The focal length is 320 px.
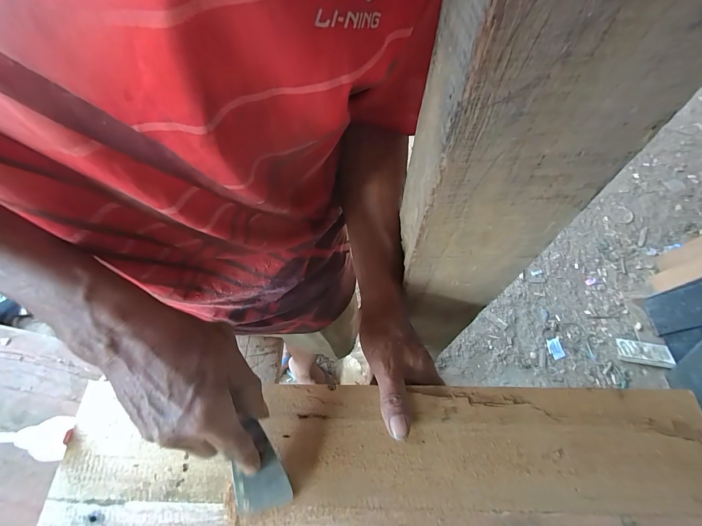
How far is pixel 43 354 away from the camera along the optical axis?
36.8cm

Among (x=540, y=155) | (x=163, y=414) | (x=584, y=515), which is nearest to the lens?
(x=540, y=155)

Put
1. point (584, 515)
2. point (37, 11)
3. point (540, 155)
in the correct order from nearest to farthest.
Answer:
point (37, 11), point (540, 155), point (584, 515)

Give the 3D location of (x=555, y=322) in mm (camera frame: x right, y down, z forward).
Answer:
(769, 225, 1223)

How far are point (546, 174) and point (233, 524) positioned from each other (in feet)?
1.19

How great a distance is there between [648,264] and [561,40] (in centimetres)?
159.7

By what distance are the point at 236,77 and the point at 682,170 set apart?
6.854 feet

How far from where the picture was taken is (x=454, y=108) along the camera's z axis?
173 mm

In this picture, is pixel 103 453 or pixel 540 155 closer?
pixel 540 155

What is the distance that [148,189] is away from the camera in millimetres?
203

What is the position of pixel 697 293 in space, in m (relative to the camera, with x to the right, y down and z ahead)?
(1.146, 0.101, 1.073)

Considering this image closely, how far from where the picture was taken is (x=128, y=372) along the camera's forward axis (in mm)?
218

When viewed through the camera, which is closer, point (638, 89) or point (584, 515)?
point (638, 89)

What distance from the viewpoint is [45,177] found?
0.641ft

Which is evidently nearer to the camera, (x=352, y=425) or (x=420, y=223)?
(x=420, y=223)

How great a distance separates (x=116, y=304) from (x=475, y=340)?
1173mm

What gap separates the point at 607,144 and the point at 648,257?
5.093 feet

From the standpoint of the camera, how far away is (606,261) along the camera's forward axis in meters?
1.32

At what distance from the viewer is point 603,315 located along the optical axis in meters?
1.24

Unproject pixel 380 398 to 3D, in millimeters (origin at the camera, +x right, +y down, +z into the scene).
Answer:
(29, 134, 320)

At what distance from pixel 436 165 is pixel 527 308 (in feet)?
4.04

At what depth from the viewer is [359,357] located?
1.10 m

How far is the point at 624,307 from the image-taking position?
1.25 metres
